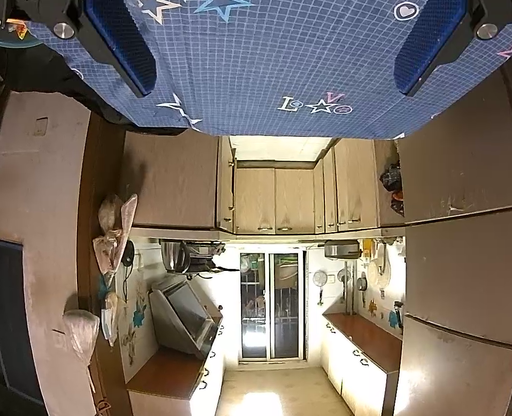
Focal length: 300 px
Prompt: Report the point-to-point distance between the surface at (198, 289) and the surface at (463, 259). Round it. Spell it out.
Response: Two hundred eighty-five centimetres.

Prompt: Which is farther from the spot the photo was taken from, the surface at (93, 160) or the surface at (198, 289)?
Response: The surface at (198, 289).

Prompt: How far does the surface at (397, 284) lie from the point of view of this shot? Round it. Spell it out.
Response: Two hundred fourteen centimetres.

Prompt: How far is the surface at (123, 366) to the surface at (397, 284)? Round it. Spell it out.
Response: Two hundred three centimetres.

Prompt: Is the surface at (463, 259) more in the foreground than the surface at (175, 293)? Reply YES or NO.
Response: YES.

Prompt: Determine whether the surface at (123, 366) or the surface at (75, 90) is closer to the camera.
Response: The surface at (75, 90).

